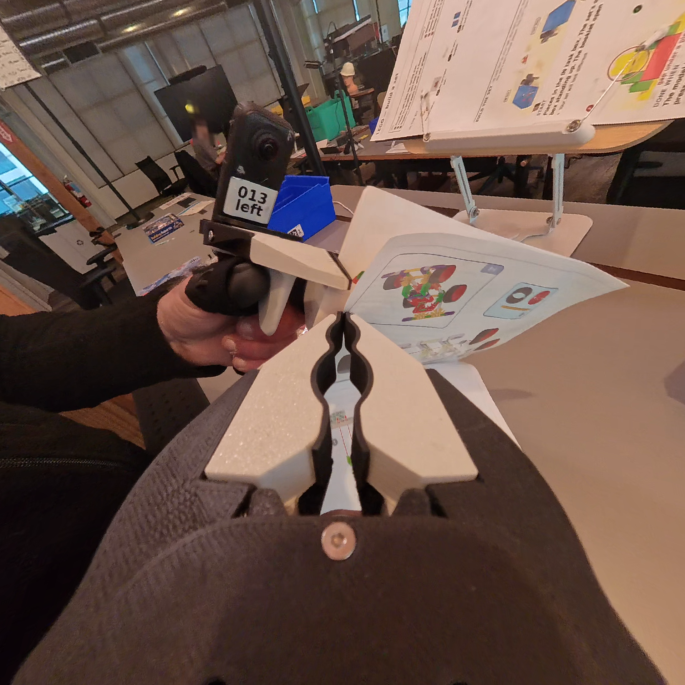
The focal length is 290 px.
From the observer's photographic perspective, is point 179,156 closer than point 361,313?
No

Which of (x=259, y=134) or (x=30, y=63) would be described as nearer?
(x=259, y=134)

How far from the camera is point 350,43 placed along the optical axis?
1872 millimetres

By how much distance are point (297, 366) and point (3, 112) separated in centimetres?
846.4

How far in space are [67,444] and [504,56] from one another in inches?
24.94

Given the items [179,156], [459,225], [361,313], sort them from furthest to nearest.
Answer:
[179,156] > [361,313] > [459,225]

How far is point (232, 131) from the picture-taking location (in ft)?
0.669

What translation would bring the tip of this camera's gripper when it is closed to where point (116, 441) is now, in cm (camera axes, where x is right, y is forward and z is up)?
(-22.9, 13.8, -11.5)

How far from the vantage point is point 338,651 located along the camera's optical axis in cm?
3.8

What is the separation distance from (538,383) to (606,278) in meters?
0.181

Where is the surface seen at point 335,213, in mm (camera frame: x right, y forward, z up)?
(-18, 799, 358)

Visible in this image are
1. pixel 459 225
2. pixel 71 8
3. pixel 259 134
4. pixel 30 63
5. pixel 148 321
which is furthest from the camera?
pixel 71 8

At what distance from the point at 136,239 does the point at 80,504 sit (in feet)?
7.643

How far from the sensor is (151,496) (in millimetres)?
59

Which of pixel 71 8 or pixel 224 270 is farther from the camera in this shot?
pixel 71 8

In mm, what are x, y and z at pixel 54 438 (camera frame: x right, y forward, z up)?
(-224, 223, -75)

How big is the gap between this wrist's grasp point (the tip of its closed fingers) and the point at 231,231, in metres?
0.083

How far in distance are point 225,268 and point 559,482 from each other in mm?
319

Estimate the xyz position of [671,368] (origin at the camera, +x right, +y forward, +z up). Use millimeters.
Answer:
(322, 282, -26)

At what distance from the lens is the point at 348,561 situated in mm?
47

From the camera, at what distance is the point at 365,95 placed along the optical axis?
15.140 ft

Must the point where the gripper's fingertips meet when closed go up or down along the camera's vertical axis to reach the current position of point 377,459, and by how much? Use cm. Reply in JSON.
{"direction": "down", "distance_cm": 4.3}

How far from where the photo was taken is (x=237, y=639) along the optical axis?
1.55 inches

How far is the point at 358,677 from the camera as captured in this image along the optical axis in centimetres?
3.6

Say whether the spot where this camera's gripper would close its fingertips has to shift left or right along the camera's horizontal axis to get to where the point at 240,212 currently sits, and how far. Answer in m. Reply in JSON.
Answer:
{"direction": "left", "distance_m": 0.086}

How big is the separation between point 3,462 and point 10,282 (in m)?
5.867

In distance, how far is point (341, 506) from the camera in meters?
0.289
